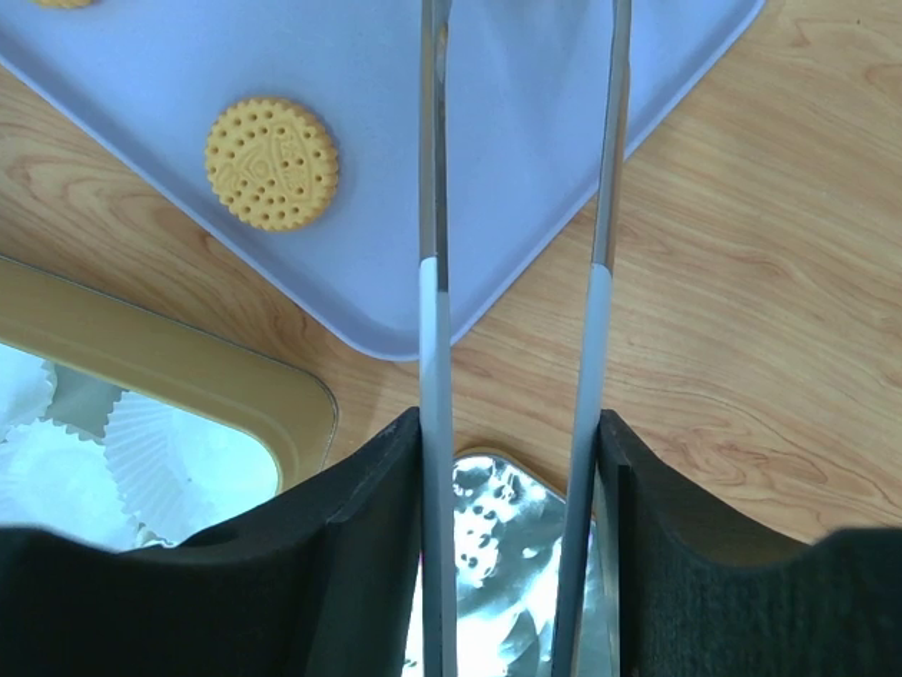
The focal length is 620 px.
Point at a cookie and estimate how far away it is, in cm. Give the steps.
Location: (271, 151)
Opposite edges: (272, 98), (272, 231)
Size in the image = 231 − 98 = 133 px
Physical size ≈ 4.8 cm
Depth = focal length × physical size / size in the image = 620 × 4.8 / 133 = 22.4 cm
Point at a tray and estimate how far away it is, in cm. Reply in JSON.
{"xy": [139, 65], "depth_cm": 22.6}
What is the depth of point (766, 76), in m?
0.23
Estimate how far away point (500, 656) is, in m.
0.31
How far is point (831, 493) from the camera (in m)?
0.28
